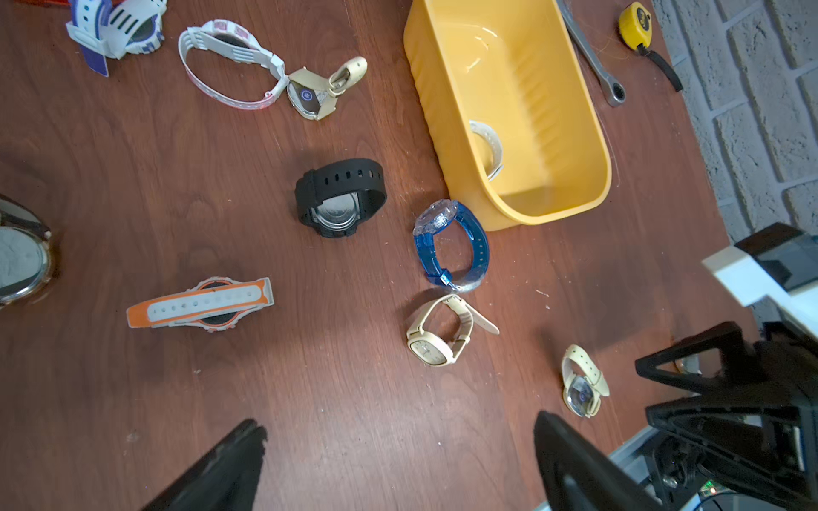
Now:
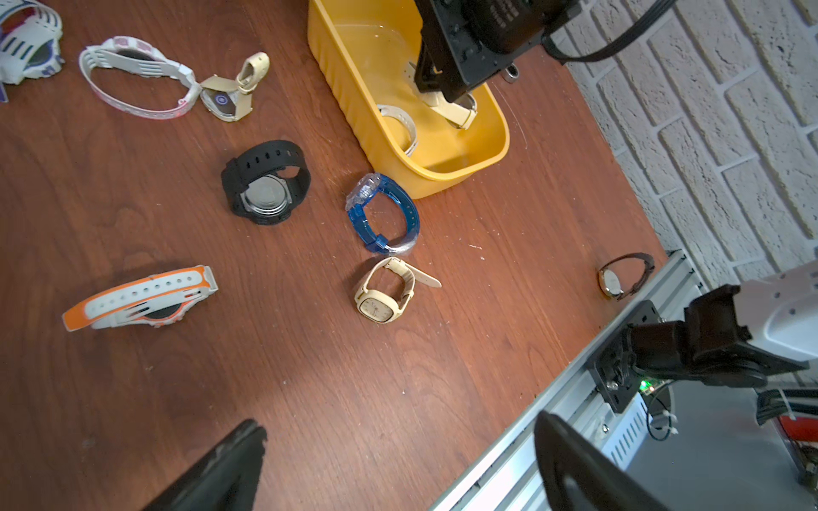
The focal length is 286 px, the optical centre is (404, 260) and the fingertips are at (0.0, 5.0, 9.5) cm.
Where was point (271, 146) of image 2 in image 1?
[353, 164]
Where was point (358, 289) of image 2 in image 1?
[411, 324]
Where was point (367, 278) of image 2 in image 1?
[424, 316]
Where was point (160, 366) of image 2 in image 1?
[207, 371]
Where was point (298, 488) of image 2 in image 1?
out of view
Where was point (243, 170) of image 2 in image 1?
[320, 185]
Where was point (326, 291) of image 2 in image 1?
[379, 318]
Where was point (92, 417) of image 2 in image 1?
[139, 412]
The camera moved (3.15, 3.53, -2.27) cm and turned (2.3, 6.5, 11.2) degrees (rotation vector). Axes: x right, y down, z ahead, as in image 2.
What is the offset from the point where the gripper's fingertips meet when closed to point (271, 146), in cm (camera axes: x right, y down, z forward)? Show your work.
In image 1: (353, 164)
Lens distortion: small
Without the rotation = (353, 164) rotated by (-2.3, -6.5, -11.2) degrees = (303, 189)
Disparity in y = 189 − 146 = 43 px
Pixels from centre = 189 − 260 = -71 px
Depth = (focal length × move down − pixels from centre × move ahead) ÷ disparity = (286 × 3.53 − (-71) × (-2.27)) ÷ 43 = (1009.58 − 161.17) ÷ 43 = 848.41 ÷ 43 = 19.7 cm
Right of the camera ≈ -9.2 cm
Down from the camera ≈ -7.4 cm
Offset = (right, down, depth) − fingertips = (-9.2, -7.4, 19.7) − (0.0, 5.0, 9.5) = (-9.2, -12.4, 10.2) cm
If I closed now, would that point be between the fingertips? no
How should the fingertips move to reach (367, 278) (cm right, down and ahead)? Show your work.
In image 1: (424, 316)
Lens distortion: small
Without the rotation = (424, 316) rotated by (-2.3, -6.5, -11.2) degrees = (403, 326)
Disparity in y = 326 − 278 = 48 px
Pixels from centre = 326 − 260 = 66 px
Depth = (focal length × move down − pixels from centre × move ahead) ÷ disparity = (286 × 3.53 − 66 × (-2.27)) ÷ 48 = (1009.58 − (-149.82)) ÷ 48 = 1159.4 ÷ 48 = 24.2 cm
Right of the camera = (x − centre x) × depth ÷ focal length = (367 − 404) × 24.2 ÷ 286 = -3.1 cm
Down from the camera = (y − centre y) × depth ÷ focal length = (278 − 260) × 24.2 ÷ 286 = 1.5 cm
Offset = (right, down, depth) − fingertips = (-3.1, 1.5, 24.2) − (0.0, 5.0, 9.5) = (-3.1, -3.5, 14.7) cm
If I closed now, would that point be between the fingertips? no
